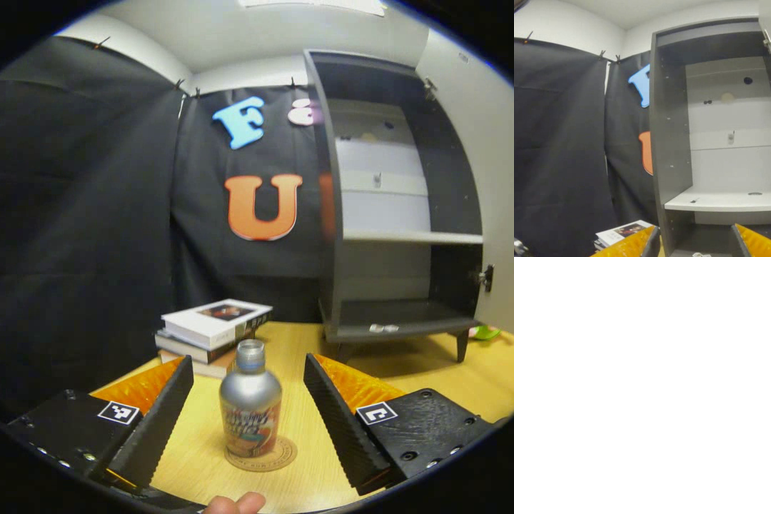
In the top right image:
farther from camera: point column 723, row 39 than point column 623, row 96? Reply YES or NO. NO
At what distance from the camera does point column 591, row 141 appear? 1197 mm
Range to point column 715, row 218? 616 mm
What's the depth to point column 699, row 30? 502 mm
